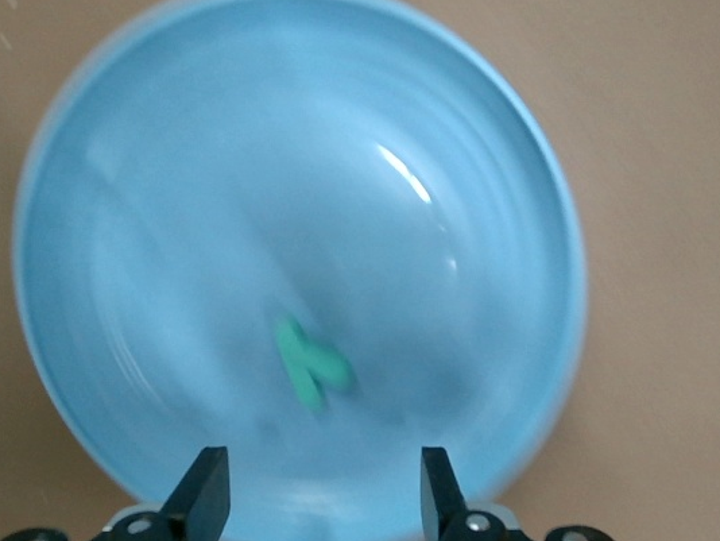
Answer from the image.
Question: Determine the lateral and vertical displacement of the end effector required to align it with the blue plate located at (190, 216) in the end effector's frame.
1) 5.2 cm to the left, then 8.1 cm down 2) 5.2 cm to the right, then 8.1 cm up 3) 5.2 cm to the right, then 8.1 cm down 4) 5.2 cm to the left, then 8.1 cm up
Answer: 4) 5.2 cm to the left, then 8.1 cm up

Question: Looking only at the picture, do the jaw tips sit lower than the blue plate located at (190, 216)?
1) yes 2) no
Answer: 1) yes

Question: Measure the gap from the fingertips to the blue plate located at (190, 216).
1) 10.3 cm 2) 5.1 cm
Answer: 1) 10.3 cm

